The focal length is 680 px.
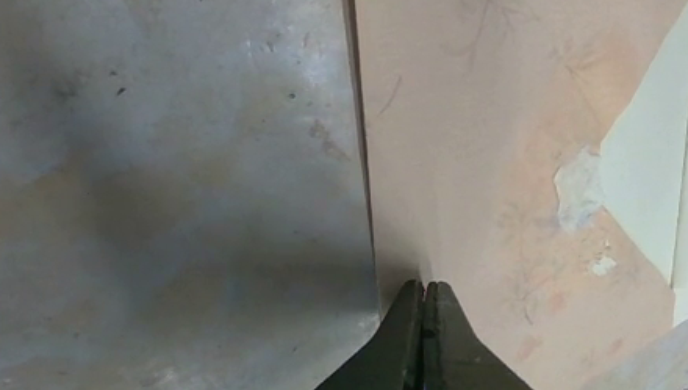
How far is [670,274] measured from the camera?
0.20 m

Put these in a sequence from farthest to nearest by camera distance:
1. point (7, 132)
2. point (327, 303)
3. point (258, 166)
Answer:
point (327, 303) > point (258, 166) > point (7, 132)

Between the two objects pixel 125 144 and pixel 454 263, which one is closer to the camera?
pixel 125 144

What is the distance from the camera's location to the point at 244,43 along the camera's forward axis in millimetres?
110

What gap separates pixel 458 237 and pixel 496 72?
0.04 meters

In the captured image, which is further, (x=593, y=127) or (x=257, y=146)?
(x=593, y=127)

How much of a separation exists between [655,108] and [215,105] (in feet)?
0.38

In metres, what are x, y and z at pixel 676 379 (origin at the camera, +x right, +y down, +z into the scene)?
(0.127, 0.071, 0.243)

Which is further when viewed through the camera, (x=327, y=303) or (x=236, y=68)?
(x=327, y=303)

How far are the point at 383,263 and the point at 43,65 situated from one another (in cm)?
7.5

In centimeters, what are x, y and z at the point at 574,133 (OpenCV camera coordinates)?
(5.5, -1.4, 15.5)

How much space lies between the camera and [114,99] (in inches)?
4.09

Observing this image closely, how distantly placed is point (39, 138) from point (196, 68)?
0.02 meters

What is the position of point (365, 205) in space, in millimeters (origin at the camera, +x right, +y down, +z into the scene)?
(5, 2, 135)

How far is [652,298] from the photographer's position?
205mm

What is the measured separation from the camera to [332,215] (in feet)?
0.43

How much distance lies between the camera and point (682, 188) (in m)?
0.19

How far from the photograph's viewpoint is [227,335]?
0.13m

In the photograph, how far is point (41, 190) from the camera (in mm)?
105

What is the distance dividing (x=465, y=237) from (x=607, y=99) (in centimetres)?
4.8

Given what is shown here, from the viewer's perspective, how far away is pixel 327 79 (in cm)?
11.9

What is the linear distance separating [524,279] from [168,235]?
9.2 centimetres

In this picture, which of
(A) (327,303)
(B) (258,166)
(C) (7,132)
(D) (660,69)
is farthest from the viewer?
(D) (660,69)
